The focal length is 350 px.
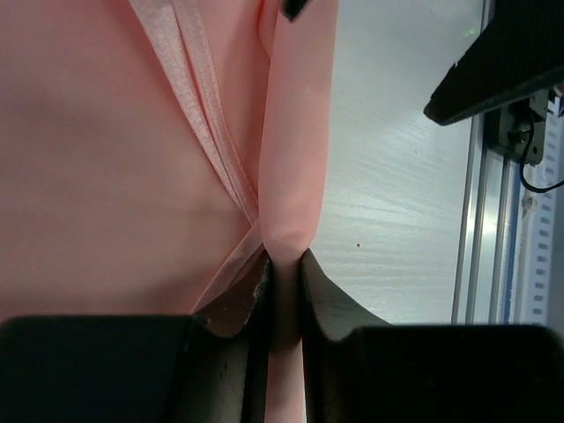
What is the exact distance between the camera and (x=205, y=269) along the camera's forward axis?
13.8cm

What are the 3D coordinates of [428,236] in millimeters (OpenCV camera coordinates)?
(88, 15, 214)

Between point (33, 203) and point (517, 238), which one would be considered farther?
point (517, 238)

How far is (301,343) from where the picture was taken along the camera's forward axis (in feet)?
0.406

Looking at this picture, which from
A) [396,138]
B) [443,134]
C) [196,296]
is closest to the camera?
[196,296]

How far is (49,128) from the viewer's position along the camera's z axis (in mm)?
109

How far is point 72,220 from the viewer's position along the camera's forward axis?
11.3 centimetres

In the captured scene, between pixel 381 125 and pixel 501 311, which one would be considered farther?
pixel 501 311

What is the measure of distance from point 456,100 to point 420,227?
121mm

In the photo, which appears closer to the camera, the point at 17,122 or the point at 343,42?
the point at 17,122

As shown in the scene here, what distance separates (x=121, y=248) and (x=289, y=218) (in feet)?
0.203

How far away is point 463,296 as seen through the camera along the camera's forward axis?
9.19 inches

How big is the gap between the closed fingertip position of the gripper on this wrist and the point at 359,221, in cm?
5.4

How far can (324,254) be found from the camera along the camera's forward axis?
0.170 metres

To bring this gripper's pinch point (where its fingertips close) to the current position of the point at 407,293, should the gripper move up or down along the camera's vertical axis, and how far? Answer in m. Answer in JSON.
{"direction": "down", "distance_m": 0.029}

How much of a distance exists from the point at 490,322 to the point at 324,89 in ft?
0.704

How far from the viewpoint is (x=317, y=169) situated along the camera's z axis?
0.466ft

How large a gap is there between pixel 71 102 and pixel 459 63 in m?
0.124

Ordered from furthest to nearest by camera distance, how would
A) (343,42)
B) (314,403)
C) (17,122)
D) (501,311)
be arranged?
1. (501,311)
2. (343,42)
3. (17,122)
4. (314,403)

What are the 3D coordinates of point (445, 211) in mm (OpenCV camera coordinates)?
(103, -1, 223)

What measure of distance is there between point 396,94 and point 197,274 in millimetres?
147

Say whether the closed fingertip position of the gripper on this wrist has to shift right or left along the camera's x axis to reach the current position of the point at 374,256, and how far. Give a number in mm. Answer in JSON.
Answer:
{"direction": "right", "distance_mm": 50}

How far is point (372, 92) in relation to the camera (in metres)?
0.187

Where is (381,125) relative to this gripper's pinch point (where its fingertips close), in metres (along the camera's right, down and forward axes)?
(0.054, -0.067, 0.042)

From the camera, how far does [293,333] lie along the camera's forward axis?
0.123m

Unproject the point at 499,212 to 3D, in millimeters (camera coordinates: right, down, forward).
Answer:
(158, 0, 256)

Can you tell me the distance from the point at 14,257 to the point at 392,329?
11.8cm
